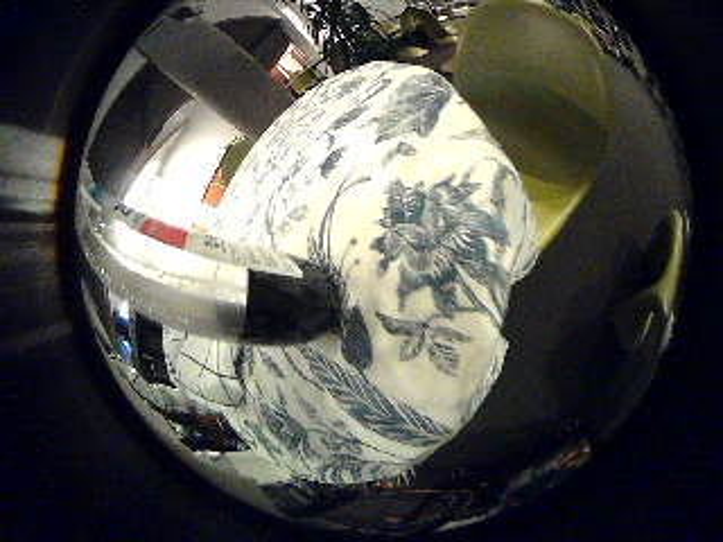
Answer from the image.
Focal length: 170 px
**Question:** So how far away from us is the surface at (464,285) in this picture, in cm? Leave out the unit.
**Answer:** 7.1

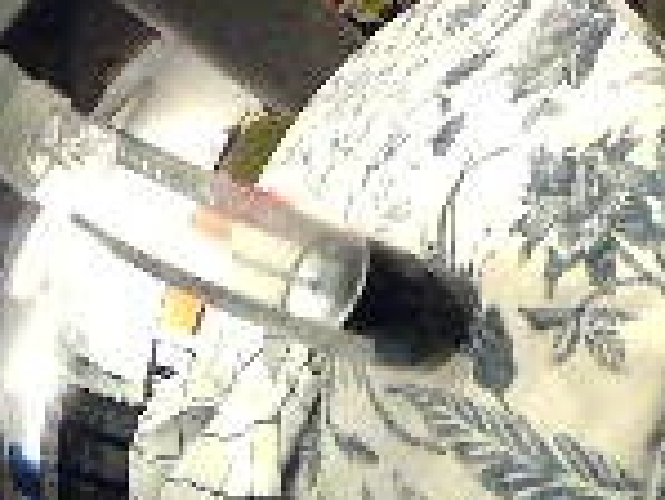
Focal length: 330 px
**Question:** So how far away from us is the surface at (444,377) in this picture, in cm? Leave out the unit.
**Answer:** 14.1

